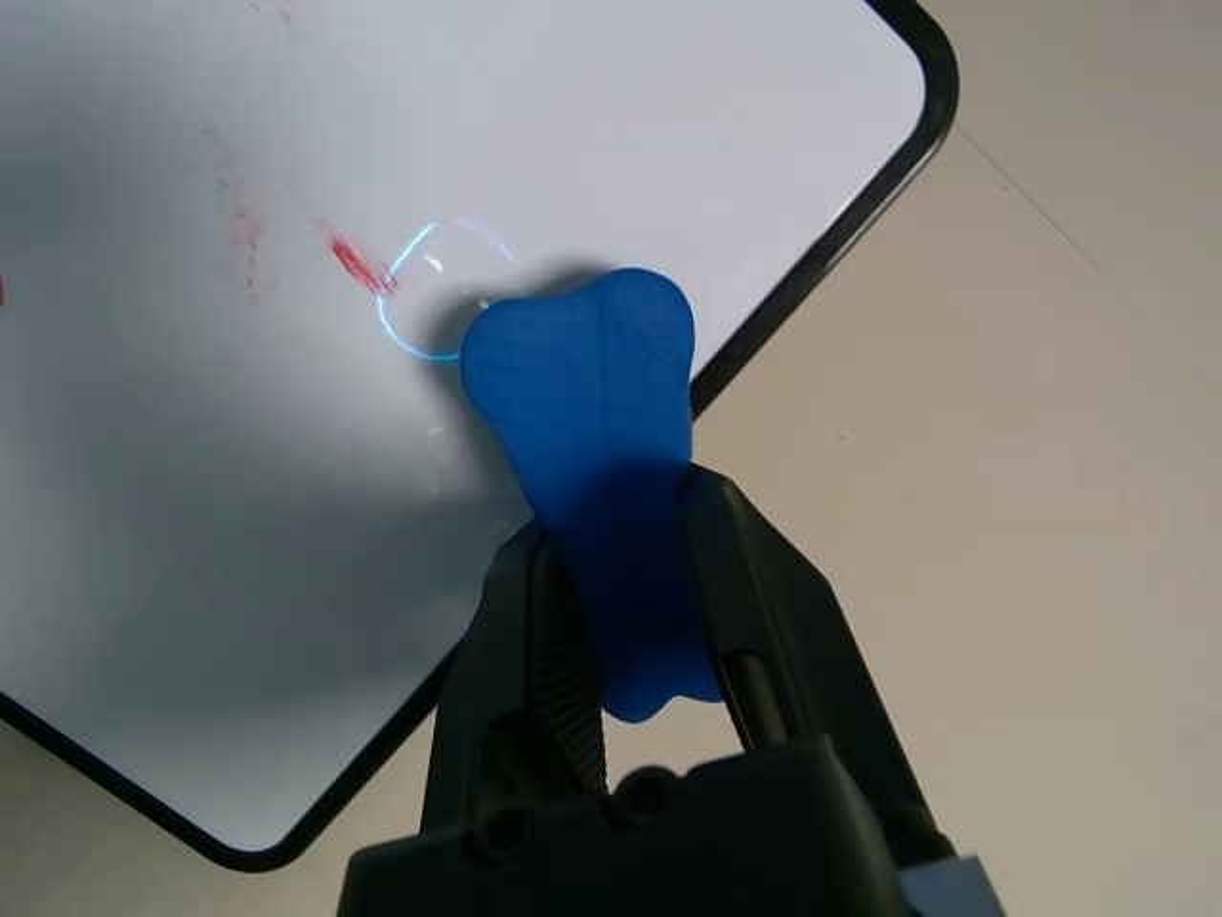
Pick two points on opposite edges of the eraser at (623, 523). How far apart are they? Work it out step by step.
Real size ~ 7.5 cm
Opposite edges: (563, 294), (670, 700)
Apparent size = sqrt((670 - 563)**2 + (700 - 294)**2) = 420 px
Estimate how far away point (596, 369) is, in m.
0.12
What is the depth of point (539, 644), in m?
0.10
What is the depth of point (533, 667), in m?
0.10
